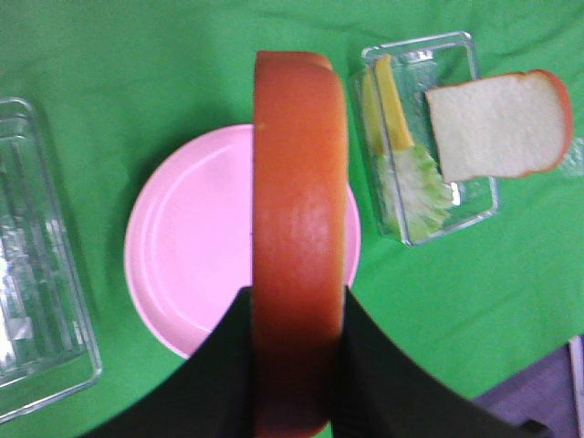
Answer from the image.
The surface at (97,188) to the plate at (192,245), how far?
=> roughly 8.7 centimetres
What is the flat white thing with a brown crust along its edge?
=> It is a slice of bread.
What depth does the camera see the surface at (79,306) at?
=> roughly 34.0 centimetres
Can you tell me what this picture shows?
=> A reddish-orange gripper finger is over a pink plate on a green surface, with clear containers on either side and bread, something yellow and leafy greens at the right.
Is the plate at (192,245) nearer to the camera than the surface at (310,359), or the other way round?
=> the surface at (310,359)
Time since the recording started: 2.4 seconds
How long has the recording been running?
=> 2.4 seconds
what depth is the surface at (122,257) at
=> roughly 36.0 centimetres
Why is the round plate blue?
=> It isn't blue; it's pink.
